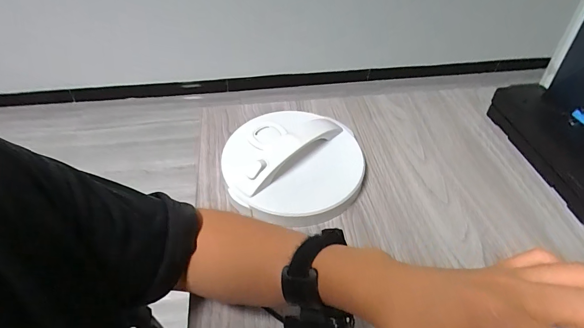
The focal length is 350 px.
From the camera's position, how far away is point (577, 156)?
0.494 meters

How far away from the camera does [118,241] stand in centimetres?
27.8

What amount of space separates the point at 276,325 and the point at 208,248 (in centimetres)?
11.8

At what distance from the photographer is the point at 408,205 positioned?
474 millimetres

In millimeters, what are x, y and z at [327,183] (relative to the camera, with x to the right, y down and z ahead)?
(49, 26, 470)

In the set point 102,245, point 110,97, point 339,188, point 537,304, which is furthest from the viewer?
point 110,97

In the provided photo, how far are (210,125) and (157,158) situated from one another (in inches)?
42.41

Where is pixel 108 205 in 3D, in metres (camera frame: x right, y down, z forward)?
(-0.148, 0.033, 0.280)

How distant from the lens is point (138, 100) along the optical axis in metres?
1.990

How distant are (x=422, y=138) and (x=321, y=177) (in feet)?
0.610

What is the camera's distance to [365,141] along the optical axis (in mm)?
611

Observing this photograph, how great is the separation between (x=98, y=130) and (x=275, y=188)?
1.630 m

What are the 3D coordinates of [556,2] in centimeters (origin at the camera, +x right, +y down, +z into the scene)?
(38.7, -23.6, 50.7)

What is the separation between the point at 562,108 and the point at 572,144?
6.7 centimetres

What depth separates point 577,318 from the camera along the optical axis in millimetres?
165

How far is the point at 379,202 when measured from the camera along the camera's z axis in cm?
48.6

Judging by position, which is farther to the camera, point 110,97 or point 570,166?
point 110,97

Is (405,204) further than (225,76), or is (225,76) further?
(225,76)

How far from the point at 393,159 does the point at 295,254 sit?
291mm

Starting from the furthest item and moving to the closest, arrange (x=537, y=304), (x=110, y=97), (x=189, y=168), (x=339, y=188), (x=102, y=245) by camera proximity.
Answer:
(x=110, y=97), (x=189, y=168), (x=339, y=188), (x=102, y=245), (x=537, y=304)

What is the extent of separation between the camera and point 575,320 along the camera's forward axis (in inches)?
6.50

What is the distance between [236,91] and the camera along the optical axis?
1939 millimetres

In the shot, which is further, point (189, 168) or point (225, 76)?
point (225, 76)
